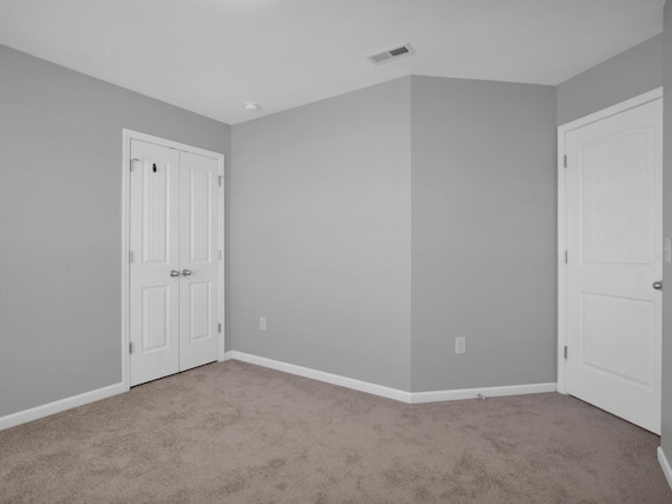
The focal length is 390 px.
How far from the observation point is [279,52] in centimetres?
265

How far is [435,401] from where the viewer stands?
3042mm

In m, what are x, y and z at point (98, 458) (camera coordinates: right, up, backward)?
(-1.34, -1.17, -2.14)

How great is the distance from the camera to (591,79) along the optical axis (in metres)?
2.94

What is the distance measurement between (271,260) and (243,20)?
2.15 metres

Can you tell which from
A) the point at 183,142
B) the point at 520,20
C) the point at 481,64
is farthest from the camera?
the point at 183,142

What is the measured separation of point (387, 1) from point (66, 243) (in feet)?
8.87

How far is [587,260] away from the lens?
2992 millimetres

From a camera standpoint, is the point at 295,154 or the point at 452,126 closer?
the point at 452,126

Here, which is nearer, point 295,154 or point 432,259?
point 432,259

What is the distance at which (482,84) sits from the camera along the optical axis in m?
3.15

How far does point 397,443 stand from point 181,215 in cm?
267

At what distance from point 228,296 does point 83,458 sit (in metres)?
2.13

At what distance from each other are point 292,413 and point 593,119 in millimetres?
3049

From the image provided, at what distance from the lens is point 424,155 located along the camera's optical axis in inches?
121

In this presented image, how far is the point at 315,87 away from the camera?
128 inches

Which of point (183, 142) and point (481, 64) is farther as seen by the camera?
point (183, 142)

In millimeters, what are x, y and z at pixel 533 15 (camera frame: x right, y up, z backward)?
(1126, 1352, -2280)

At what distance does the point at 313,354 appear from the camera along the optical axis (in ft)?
11.7

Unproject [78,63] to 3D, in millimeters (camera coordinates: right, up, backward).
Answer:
(-1859, 1363, -2735)

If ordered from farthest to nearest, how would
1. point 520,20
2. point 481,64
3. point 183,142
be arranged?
point 183,142 > point 481,64 > point 520,20

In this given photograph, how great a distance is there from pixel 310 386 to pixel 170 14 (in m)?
2.86

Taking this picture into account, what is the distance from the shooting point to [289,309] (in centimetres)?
374
